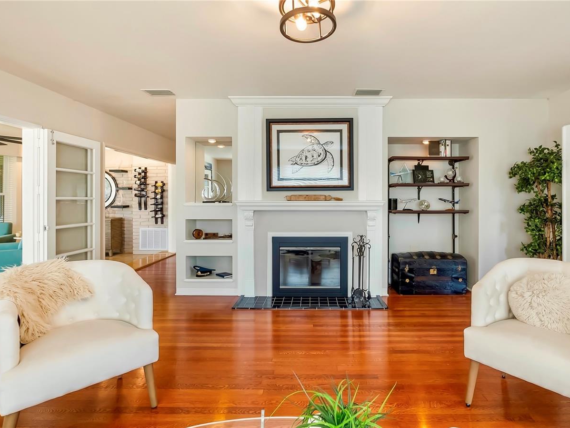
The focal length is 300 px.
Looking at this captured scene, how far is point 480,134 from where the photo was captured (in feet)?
11.3

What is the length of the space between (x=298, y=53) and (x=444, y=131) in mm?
2105

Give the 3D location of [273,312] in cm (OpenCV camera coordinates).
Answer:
(-10, 103, 318)

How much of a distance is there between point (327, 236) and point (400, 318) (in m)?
1.21

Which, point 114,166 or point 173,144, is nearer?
point 173,144

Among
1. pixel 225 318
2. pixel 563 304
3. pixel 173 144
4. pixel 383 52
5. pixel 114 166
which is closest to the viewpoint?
pixel 563 304

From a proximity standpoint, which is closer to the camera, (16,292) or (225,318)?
(16,292)

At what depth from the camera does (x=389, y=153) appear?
13.3 feet

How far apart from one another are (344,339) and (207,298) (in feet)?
6.22

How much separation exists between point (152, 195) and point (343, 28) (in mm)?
6215

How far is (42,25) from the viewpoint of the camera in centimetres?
229

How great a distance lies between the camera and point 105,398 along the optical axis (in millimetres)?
1874

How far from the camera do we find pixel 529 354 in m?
1.38

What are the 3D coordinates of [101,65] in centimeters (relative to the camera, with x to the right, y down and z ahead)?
(-162, -133, 288)

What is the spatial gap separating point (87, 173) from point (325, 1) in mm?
3584

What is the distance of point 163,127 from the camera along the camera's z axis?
5.12m

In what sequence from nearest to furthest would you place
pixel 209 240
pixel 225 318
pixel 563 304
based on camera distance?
pixel 563 304, pixel 225 318, pixel 209 240

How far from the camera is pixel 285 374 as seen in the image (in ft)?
6.62

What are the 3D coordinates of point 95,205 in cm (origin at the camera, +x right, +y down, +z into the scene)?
(-240, -11, 416)

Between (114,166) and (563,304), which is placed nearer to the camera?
(563,304)

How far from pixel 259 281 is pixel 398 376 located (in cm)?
208

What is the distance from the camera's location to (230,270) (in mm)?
4163

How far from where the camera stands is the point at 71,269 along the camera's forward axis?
1966 millimetres
